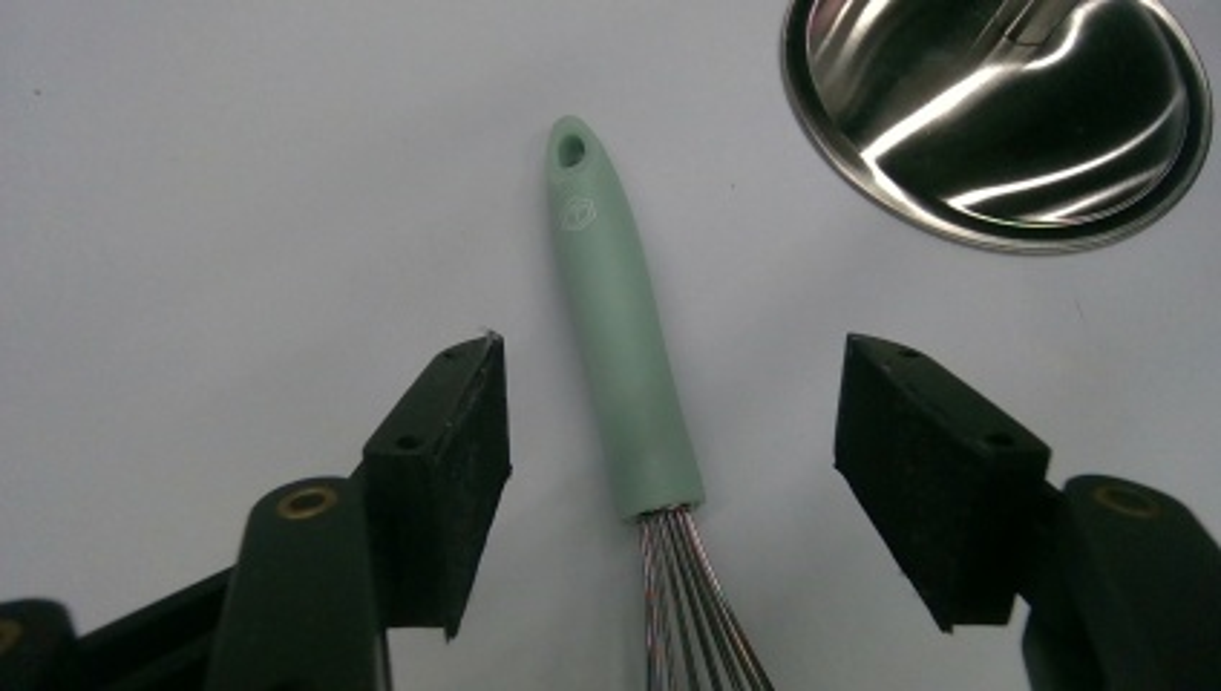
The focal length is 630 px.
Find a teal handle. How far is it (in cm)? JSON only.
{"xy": [600, 251], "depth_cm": 17.0}
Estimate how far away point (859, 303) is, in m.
0.189
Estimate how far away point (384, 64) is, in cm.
21.8
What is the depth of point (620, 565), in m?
0.163
